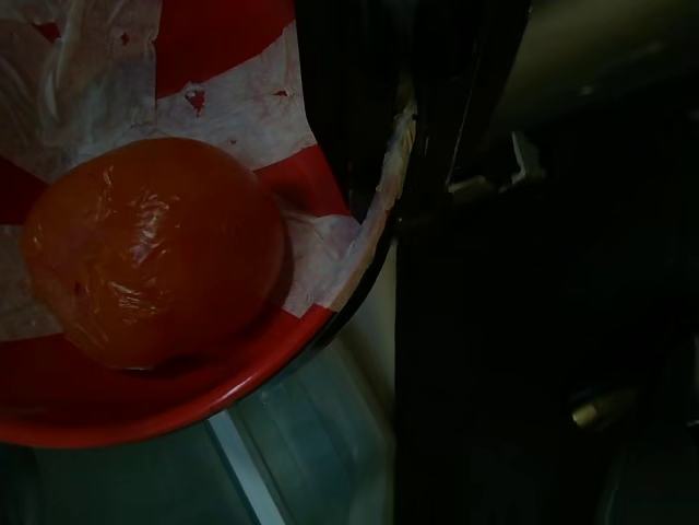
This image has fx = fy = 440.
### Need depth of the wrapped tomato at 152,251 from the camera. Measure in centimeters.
About 8.9cm.

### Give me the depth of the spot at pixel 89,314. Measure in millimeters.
About 93mm from the camera.

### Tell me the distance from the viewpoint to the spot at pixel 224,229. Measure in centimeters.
Close to 9.7cm.

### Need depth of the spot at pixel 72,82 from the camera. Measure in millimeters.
Roughly 144mm from the viewpoint.

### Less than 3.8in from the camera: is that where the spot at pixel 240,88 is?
No

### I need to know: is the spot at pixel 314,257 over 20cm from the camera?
No

